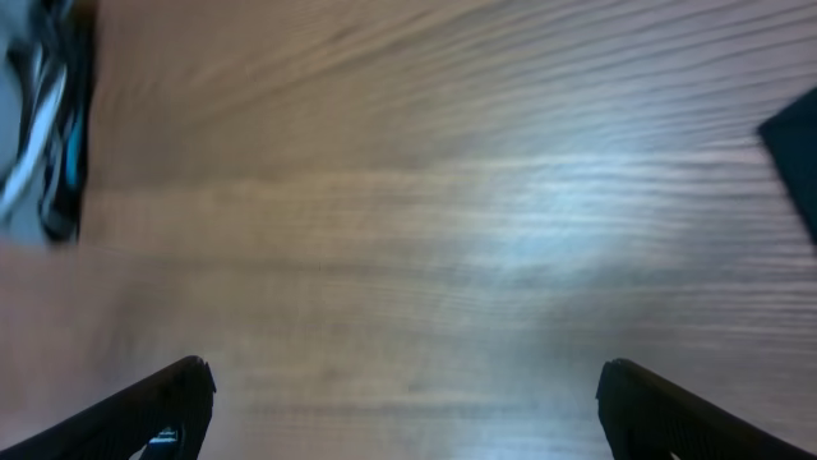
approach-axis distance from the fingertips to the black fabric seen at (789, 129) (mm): 153
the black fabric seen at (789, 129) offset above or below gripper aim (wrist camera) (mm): 28 up
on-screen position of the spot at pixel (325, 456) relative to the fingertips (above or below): below
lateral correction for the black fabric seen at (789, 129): right
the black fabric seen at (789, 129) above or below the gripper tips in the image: above
